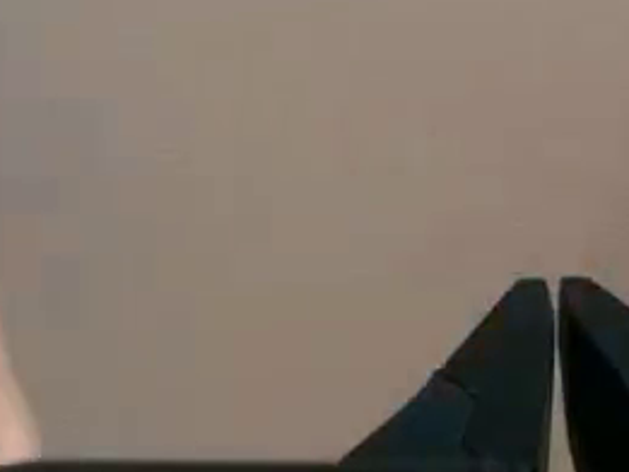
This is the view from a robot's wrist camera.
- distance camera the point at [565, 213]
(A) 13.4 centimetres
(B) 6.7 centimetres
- A
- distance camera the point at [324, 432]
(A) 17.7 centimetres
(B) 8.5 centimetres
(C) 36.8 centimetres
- A
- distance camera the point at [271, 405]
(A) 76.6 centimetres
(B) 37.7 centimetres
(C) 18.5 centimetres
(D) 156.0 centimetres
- C
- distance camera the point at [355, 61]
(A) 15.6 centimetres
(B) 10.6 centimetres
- A
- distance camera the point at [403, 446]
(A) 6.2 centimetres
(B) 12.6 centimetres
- A
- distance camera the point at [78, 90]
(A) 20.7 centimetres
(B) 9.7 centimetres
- A
